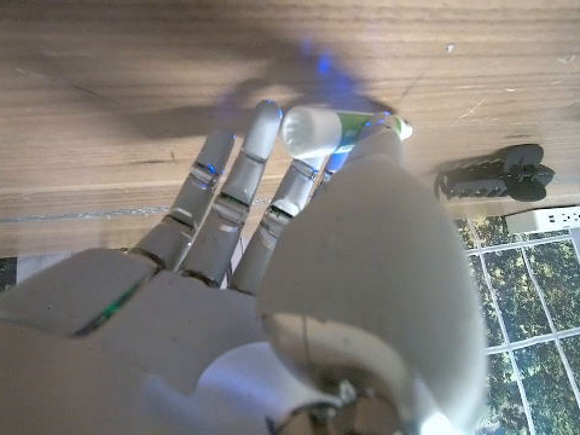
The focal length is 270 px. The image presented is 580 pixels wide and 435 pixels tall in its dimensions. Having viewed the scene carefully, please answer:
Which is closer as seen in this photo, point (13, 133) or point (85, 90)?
point (85, 90)

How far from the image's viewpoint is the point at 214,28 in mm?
98

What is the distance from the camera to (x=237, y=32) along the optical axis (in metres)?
0.101

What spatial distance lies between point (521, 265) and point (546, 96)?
0.636 metres

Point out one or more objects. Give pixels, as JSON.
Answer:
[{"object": "marker", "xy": [338, 123]}]

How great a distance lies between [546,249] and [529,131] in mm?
640

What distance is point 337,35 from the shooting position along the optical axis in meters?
0.109

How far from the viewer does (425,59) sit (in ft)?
0.420

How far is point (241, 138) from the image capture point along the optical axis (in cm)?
17.2

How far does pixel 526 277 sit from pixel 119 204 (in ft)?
2.699

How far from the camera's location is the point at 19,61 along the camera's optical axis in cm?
9.9

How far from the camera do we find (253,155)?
12.4 centimetres

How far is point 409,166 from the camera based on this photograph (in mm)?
259

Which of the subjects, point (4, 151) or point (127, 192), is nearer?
point (4, 151)

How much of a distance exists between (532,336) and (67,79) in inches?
33.51

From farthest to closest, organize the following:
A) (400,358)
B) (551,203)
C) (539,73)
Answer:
(551,203), (539,73), (400,358)

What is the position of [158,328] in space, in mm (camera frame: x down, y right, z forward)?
(23, -29, 59)

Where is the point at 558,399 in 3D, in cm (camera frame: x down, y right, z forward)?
(35.7, 56.7, 58.2)
